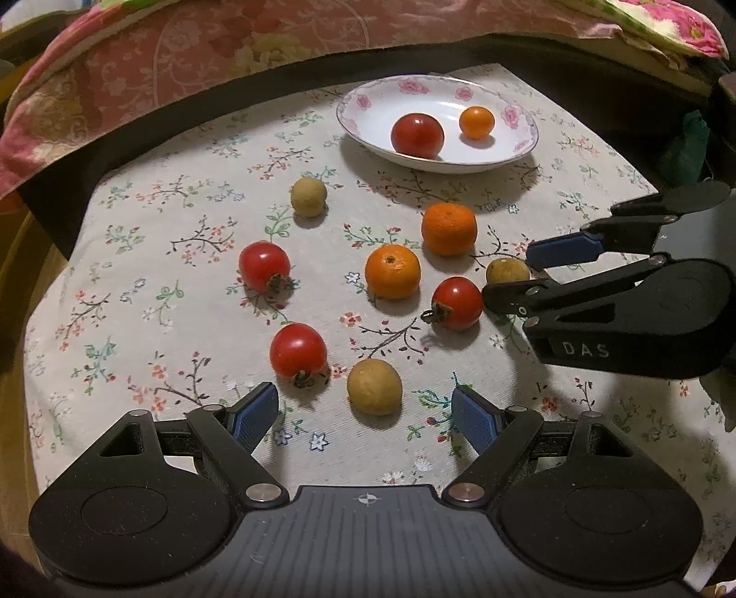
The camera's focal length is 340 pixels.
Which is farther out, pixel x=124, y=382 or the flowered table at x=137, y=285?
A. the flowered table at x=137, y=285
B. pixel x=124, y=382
A. the flowered table at x=137, y=285

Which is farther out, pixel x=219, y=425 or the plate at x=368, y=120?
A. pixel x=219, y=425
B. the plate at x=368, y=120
B. the plate at x=368, y=120

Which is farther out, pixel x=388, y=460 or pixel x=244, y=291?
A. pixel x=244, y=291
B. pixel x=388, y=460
A. pixel x=244, y=291

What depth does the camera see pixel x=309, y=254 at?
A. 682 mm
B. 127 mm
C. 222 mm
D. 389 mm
C. 222 mm

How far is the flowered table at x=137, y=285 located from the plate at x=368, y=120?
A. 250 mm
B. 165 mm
A. 250 mm

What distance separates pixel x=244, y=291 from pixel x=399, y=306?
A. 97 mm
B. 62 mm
A. 97 mm

